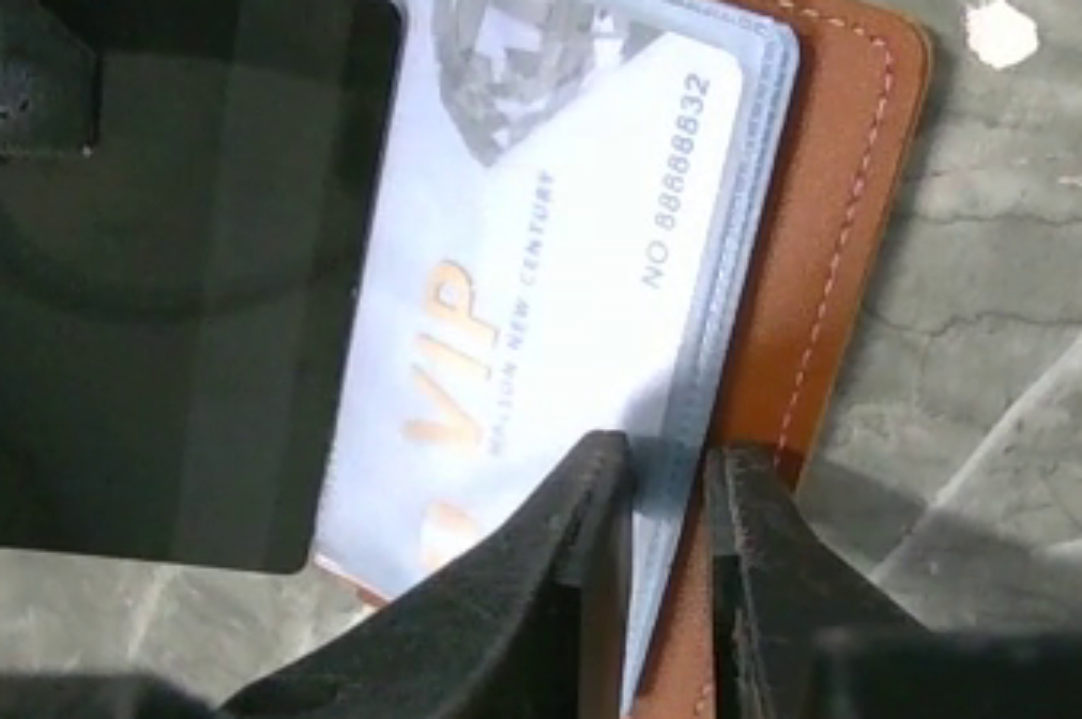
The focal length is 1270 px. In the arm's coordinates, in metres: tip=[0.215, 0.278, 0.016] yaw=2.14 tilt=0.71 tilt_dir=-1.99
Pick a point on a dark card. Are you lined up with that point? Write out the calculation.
Dark card: pixel (123, 319)
Spot straight below the gripper: (694, 451)
Gap right in the picture: about -0.074 m
Gap up in the picture: about 0.011 m
Picture right, in the arm's axes = (cos(yaw), sin(yaw)) = (cos(2.14), sin(2.14)) = (-0.539, 0.842)
Picture up, in the arm's axes = (-sin(yaw), cos(yaw)) = (-0.842, -0.539)
Move = gap right * picture right + gap up * picture up = -0.074 * (-0.539, 0.842) + 0.011 * (-0.842, -0.539) = (0.031, -0.068) m
Goal = tip + move = (0.215, 0.278) + (0.031, -0.068) = (0.246, 0.210) m
Length of the move = sqrt(0.031^2 + (-0.068)^2) = 0.075 m
Lined up (within 0.02 m)? 0.075 >= 0.02, so no
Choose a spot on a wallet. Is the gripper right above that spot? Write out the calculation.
Wallet: pixel (865, 59)
Spot straight below the gripper: (694, 451)
Gap right in the picture: about 0.018 m
Gap up in the picture: about 0.047 m
Picture right, in the arm's axes = (cos(yaw), sin(yaw)) = (cos(2.14), sin(2.14)) = (-0.539, 0.842)
Picture up, in the arm's axes = (-sin(yaw), cos(yaw)) = (-0.842, -0.539)
Move = gap right * picture right + gap up * picture up = 0.018 * (-0.539, 0.842) + 0.047 * (-0.842, -0.539) = (-0.049, -0.010) m
Goal = tip + move = (0.215, 0.278) + (-0.049, -0.010) = (0.166, 0.268) m
Length of the move = sqrt((-0.049)^2 + (-0.010)^2) = 0.050 m
Lined up (within 0.02 m)? 0.050 >= 0.02, so no
